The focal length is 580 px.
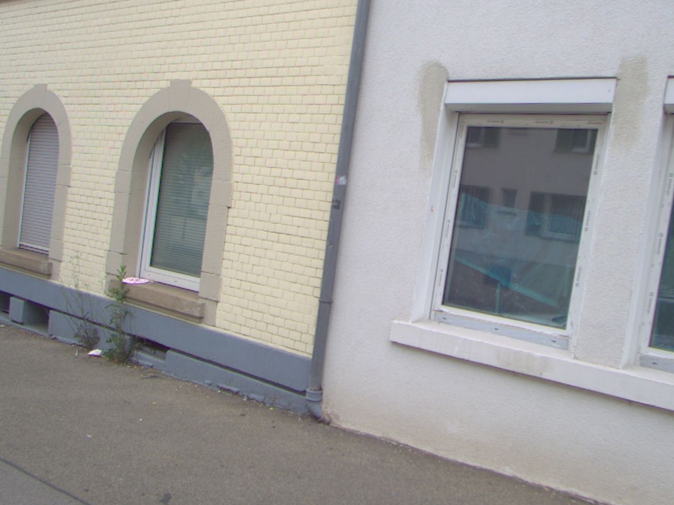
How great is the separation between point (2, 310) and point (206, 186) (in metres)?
4.03

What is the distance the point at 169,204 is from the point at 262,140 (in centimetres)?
192

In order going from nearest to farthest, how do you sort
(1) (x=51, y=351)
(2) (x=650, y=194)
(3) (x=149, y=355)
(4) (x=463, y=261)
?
(2) (x=650, y=194) → (4) (x=463, y=261) → (3) (x=149, y=355) → (1) (x=51, y=351)

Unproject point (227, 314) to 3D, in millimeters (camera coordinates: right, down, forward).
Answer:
(-1011, 559, 5433)

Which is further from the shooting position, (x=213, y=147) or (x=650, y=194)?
(x=213, y=147)

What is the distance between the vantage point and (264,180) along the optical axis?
5.22m

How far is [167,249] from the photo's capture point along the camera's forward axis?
651cm

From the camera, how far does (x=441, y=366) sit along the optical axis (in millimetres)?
4066

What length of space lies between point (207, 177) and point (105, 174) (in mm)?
1323

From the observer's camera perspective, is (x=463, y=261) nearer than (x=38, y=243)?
Yes

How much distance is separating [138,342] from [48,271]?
1783mm

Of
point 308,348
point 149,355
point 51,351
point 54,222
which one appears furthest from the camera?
point 54,222

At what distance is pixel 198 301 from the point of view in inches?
226

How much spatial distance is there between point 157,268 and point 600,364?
191 inches

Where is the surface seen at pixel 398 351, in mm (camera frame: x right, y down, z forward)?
(465, 721, 4277)

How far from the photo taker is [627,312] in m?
3.35

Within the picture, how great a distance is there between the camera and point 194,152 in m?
6.27

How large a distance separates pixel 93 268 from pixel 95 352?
0.94 meters

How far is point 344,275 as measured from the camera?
4657mm

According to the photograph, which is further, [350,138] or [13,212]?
[13,212]

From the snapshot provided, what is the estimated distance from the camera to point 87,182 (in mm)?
6880

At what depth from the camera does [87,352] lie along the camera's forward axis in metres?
6.51

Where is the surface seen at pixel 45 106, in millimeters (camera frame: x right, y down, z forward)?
(-3481, -1674, 7410)
